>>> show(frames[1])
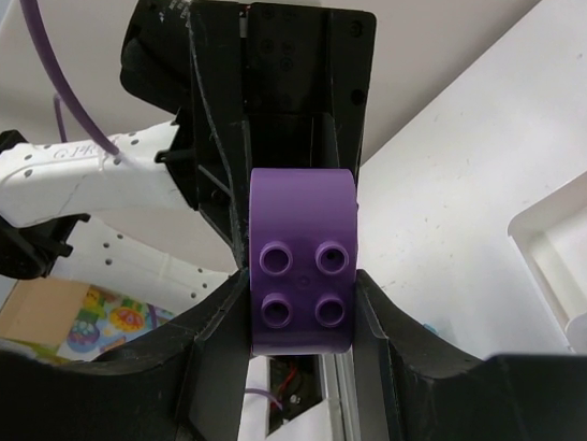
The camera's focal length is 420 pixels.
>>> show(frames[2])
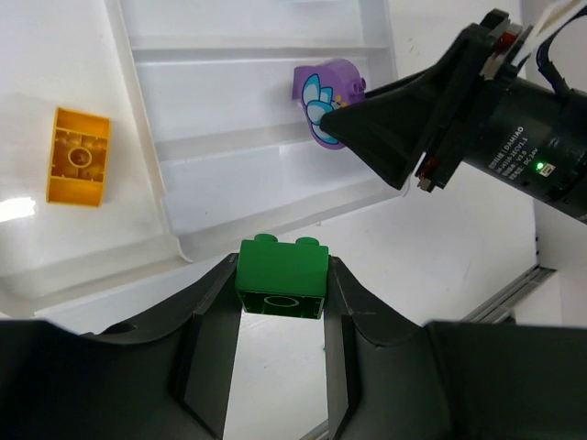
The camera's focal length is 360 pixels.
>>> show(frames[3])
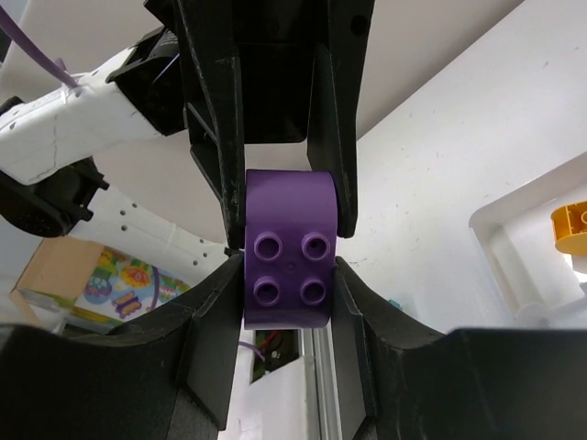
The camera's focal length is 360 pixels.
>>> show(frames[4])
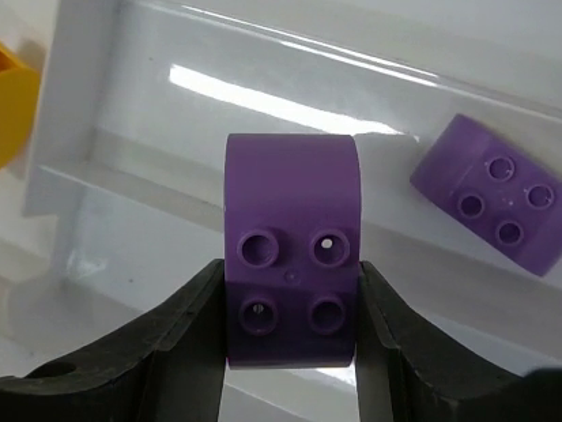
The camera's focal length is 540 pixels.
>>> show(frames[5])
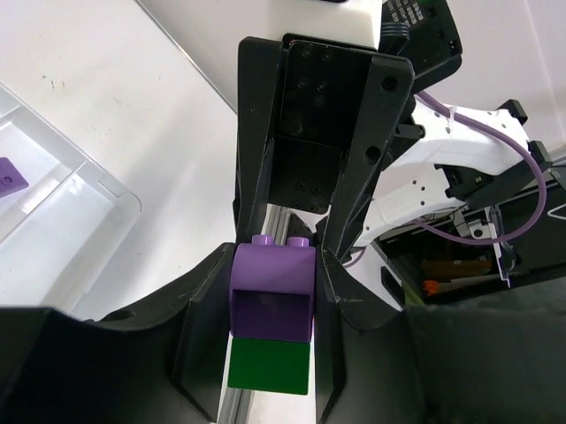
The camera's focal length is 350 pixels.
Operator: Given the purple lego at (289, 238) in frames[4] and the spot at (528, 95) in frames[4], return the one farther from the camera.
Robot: The spot at (528, 95) in frames[4], by depth.
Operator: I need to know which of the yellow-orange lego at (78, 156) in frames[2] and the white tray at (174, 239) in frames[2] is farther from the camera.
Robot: Looks like the white tray.
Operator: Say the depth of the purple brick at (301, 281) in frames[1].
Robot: Somewhere near 12.3 centimeters.
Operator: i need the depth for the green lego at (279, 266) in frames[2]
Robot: 12.8 centimeters, roughly.
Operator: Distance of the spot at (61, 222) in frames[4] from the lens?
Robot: Depth: 25.8 centimeters.
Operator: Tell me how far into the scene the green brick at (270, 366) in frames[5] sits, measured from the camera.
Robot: Maybe 13.6 centimeters.
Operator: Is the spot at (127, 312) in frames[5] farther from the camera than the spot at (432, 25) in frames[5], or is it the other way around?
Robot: The spot at (432, 25) in frames[5] is the more distant one.
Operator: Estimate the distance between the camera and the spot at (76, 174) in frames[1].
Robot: Somewhere near 35.9 centimeters.
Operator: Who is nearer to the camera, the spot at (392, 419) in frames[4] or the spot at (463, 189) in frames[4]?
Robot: Pretty sure it's the spot at (392, 419) in frames[4].
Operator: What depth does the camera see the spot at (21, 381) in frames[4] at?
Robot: About 6.9 centimeters from the camera.
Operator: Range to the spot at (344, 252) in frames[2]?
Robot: Estimated at 41.1 centimeters.
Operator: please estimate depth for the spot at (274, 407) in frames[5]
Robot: Close to 51.8 centimeters.
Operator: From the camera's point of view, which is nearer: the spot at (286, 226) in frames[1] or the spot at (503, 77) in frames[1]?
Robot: The spot at (286, 226) in frames[1].
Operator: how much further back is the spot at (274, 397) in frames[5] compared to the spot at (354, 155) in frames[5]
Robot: 35.4 centimeters more distance.
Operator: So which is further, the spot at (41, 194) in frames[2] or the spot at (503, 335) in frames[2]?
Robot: The spot at (41, 194) in frames[2], I'd say.
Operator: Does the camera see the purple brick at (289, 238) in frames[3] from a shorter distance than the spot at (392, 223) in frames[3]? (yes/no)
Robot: Yes.
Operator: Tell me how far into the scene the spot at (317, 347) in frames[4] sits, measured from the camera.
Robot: Around 12.8 centimeters.
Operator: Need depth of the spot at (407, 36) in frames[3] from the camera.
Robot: 59.1 centimeters from the camera.
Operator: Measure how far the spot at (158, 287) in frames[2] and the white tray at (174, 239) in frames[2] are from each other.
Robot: Around 4.2 centimeters.
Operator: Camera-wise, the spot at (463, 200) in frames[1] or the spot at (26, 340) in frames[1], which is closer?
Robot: The spot at (463, 200) in frames[1] sits closer.
